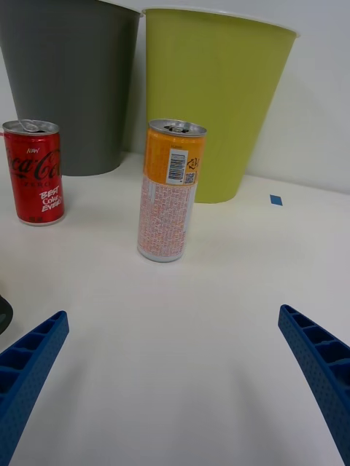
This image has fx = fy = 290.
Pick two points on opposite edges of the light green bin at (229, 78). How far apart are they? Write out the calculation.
Real size ≈ 16.9 cm
Opposite edges: (146, 78), (262, 122)
Apparent size = √((262 − 146)² + (122 − 78)²) = 124 px
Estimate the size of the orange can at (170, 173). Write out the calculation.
Real size ≈ 13.8 cm
Opposite edges: (158, 260), (178, 120)
Apparent size = √((178 − 158)² + (260 − 120)²) = 141 px
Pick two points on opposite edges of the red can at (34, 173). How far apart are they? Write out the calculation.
Real size ≈ 11.3 cm
Opposite edges: (30, 120), (39, 225)
Apparent size = √((39 − 30)² + (225 − 120)²) = 105 px
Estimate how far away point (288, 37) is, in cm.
32.6
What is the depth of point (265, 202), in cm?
47.0
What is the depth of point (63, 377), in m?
0.18
